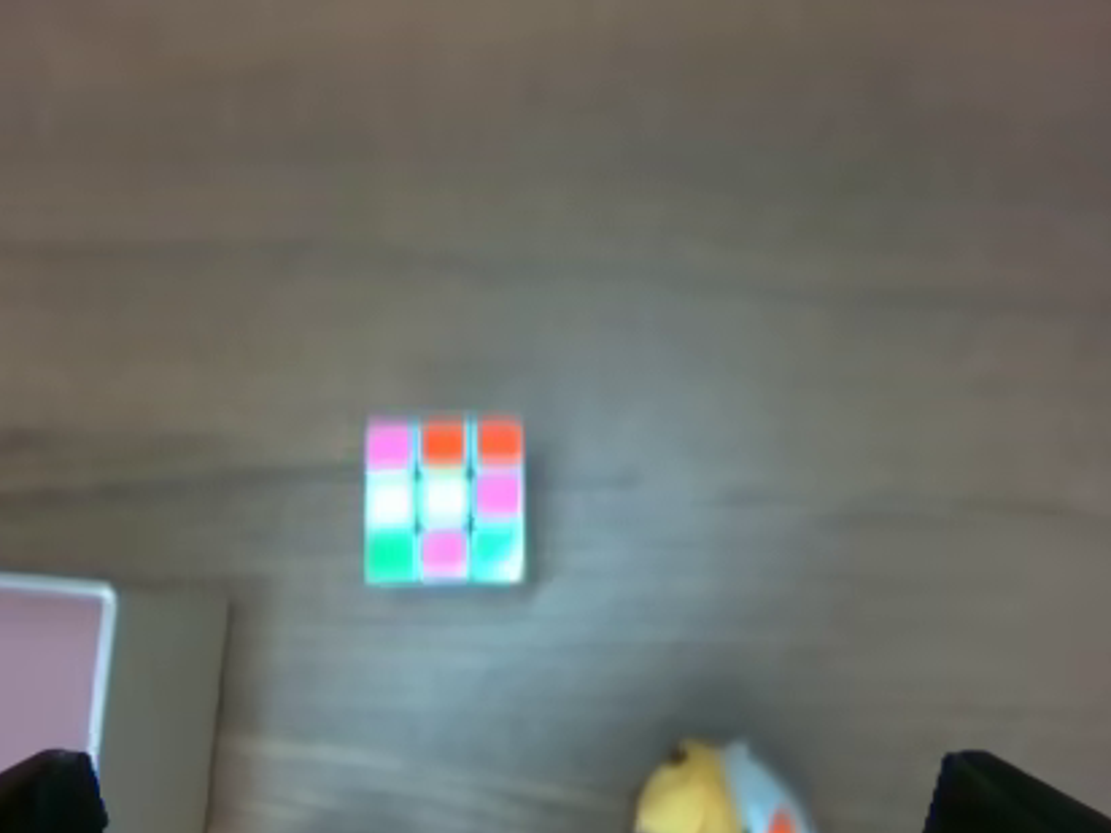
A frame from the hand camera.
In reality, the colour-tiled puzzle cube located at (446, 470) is 6 cm wide.
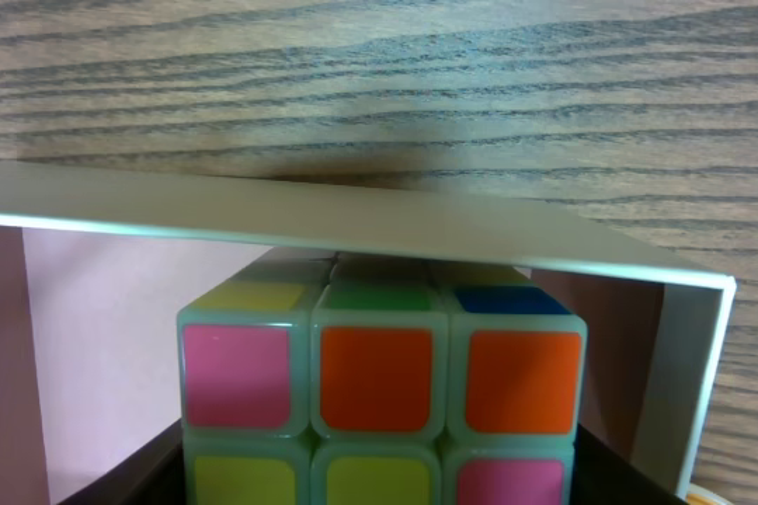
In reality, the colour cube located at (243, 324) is 2 cm wide.
